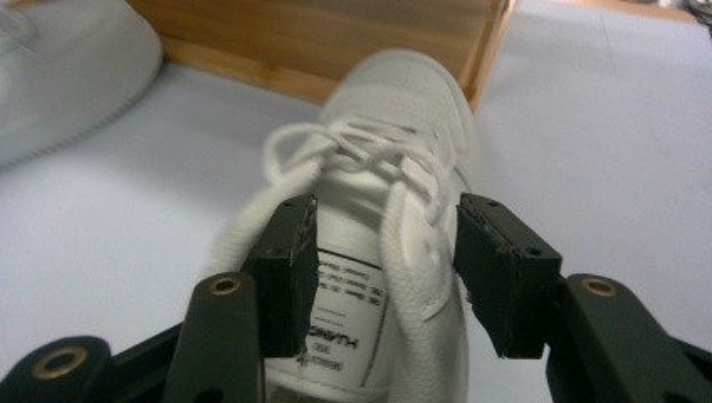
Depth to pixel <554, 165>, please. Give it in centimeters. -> ~24.4 centimeters
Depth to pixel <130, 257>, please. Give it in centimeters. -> ~21.2 centimeters
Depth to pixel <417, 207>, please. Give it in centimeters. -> ~10.9 centimeters
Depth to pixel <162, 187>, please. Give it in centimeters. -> ~24.0 centimeters
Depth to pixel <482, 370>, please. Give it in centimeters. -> ~17.5 centimeters
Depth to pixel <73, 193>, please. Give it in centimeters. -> ~23.8 centimeters
